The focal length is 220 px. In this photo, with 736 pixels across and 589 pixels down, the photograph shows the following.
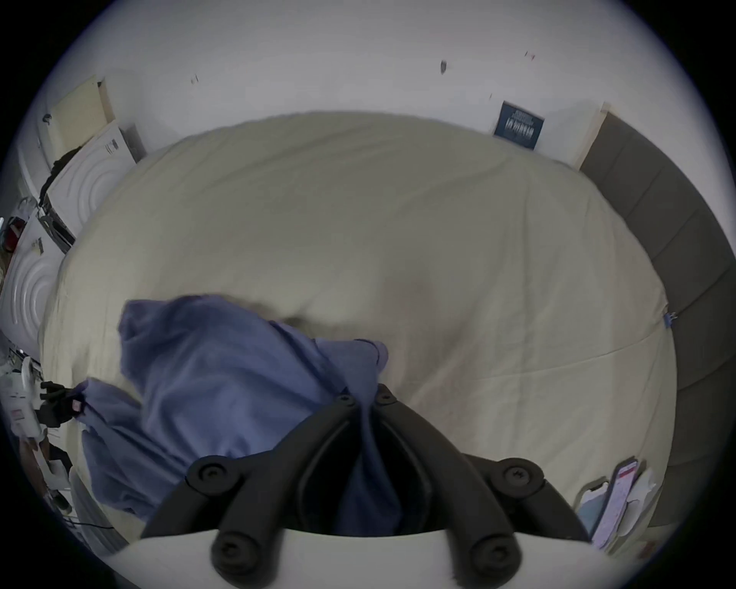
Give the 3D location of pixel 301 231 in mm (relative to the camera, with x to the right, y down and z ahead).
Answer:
(-76, -73, 234)

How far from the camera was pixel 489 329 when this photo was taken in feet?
0.60

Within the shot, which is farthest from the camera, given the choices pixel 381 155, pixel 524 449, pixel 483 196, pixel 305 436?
pixel 381 155

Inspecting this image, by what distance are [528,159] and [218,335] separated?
0.72 m

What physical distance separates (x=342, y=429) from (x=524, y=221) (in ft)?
1.11

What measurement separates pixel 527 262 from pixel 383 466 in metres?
0.26

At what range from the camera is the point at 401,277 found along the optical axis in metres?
0.21

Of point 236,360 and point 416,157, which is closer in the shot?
point 236,360

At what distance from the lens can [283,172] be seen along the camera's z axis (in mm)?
296

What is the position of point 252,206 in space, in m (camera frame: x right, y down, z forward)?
(-0.160, -0.121, 0.257)

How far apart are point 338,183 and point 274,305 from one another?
0.19 metres

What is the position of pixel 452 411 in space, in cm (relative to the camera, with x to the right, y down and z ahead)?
(6.8, 9.5, 15.2)

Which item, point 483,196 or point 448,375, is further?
point 483,196

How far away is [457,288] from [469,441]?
0.14 metres

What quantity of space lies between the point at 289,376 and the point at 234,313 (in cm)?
7.4

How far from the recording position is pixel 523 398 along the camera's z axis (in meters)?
0.15

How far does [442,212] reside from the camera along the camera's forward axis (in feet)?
0.82

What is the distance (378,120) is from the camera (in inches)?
17.27

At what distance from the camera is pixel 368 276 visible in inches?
8.17

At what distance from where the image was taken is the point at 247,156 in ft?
1.12

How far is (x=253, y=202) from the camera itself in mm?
262

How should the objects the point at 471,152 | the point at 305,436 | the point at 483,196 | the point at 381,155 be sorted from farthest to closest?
the point at 471,152 > the point at 381,155 > the point at 483,196 > the point at 305,436

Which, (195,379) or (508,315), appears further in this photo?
(508,315)
